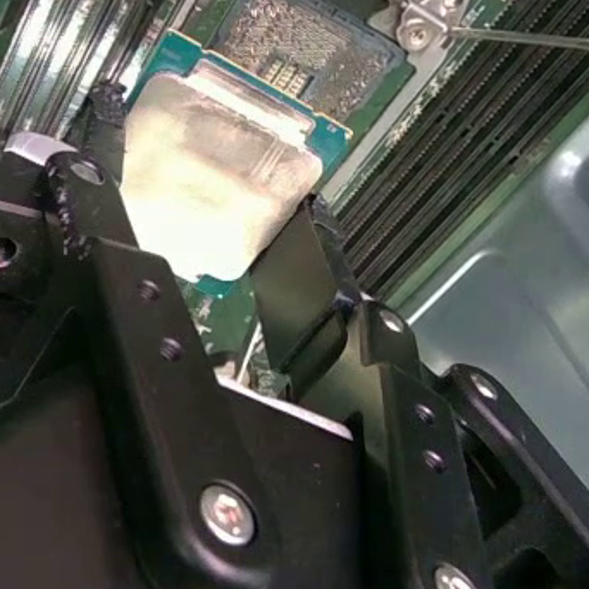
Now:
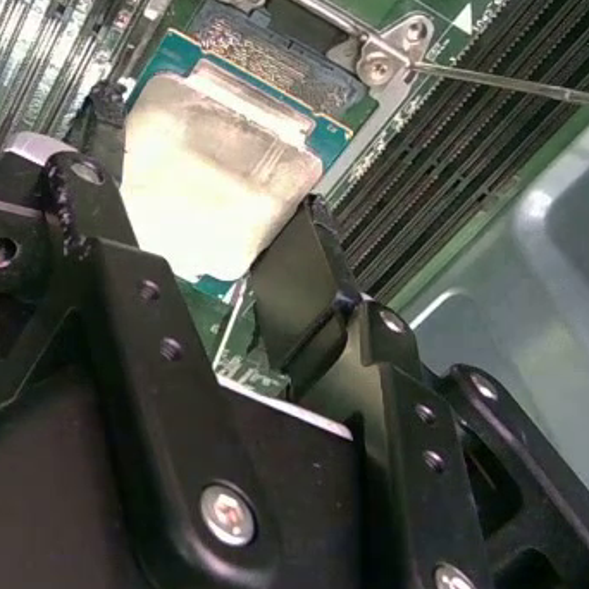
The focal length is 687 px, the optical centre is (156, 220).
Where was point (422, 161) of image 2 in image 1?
[457, 124]
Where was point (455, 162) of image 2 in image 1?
[488, 126]
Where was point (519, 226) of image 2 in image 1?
[549, 188]
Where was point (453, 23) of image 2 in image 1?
out of view
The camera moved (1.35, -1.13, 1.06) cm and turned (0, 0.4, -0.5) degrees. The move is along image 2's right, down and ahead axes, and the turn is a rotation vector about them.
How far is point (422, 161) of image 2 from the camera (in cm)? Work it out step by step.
In image 1: (457, 124)
Lens distortion: small
With the camera's turn undone = (457, 124) rotated by (0, -0.4, 0.5) degrees = (452, 127)
Disparity in y = 127 - 161 = -34 px
Pixels from centre = 127 - 220 = -93 px
Depth = (focal length * move down - pixels from centre * move ahead) / disparity = (687 * (-1.13) - (-93) * 1.06) / (-34) = (-776.31 - (-98.58)) / (-34) = -677.73 / (-34) = 19.9 cm
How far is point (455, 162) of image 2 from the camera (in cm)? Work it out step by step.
In image 1: (488, 126)
Lens distortion: small
With the camera's turn undone = (488, 126) rotated by (0, -0.4, 0.5) degrees = (483, 129)
Disparity in y = 129 - 162 = -33 px
Pixels from centre = 129 - 220 = -91 px
Depth = (focal length * move down - pixels from centre * move ahead) / disparity = (687 * (-1.13) - (-91) * 1.06) / (-33) = (-776.31 - (-96.46)) / (-33) = -679.85 / (-33) = 20.6 cm
